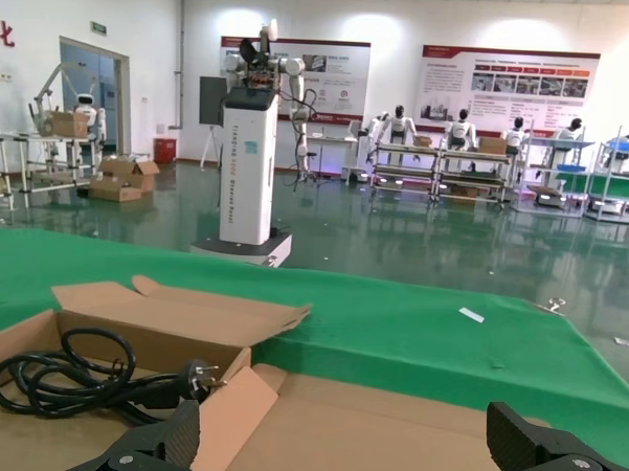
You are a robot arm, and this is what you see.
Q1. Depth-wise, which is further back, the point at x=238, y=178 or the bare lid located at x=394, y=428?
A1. point at x=238, y=178

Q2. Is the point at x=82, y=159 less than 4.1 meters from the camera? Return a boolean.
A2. false

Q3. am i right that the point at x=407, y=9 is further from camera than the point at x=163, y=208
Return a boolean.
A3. true

